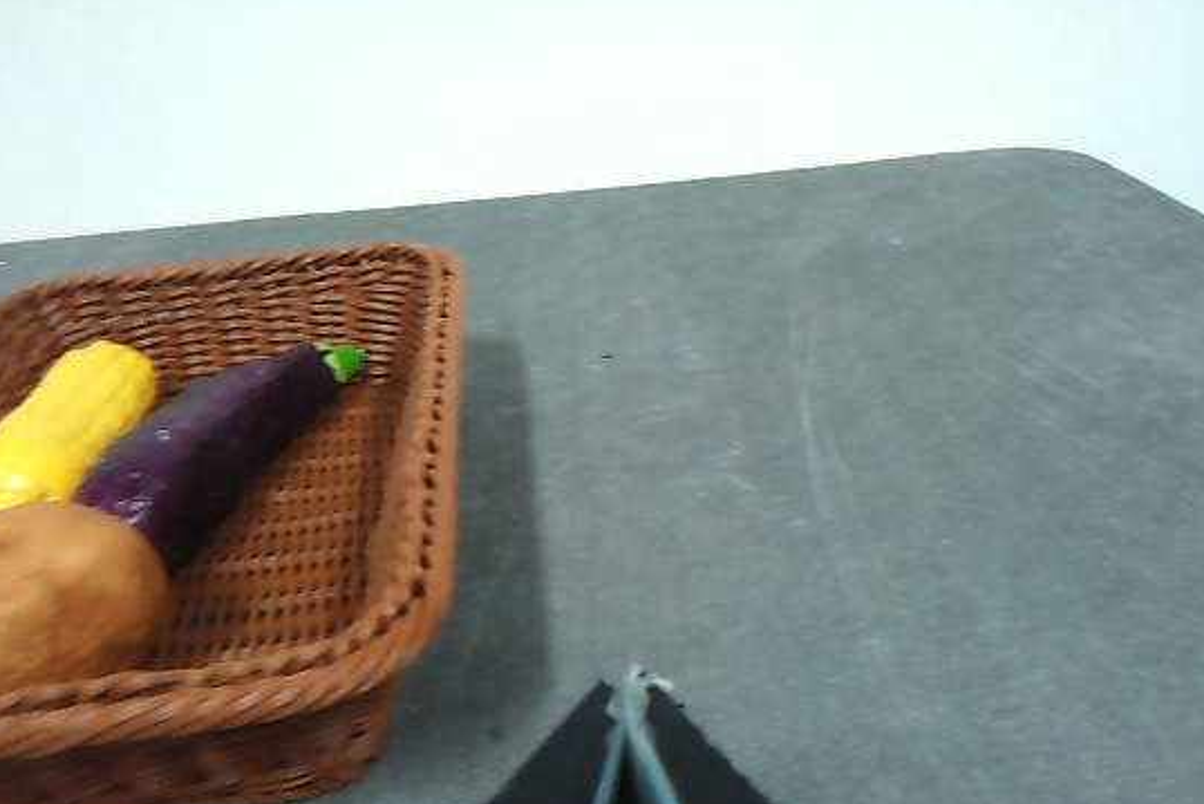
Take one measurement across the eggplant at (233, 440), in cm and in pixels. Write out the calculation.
True size ~ 3.7 cm
Opposite edges: (182, 393), (263, 467)
Size in pixels = sqrt((263 - 182)**2 + (467 - 393)**2) = 110 px
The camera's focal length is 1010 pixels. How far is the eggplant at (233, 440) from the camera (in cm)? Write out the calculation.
Depth = focal length * true size / size in pixels = 1010 * 3.7 / 110 = 34.0 cm
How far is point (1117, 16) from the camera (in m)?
0.698
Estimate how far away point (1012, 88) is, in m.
0.718
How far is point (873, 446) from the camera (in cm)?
40.8
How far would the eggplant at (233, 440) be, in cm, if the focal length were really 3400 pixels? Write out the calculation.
Depth = focal length * true size / size in pixels = 3400 * 3.7 / 110 = 114.4 cm
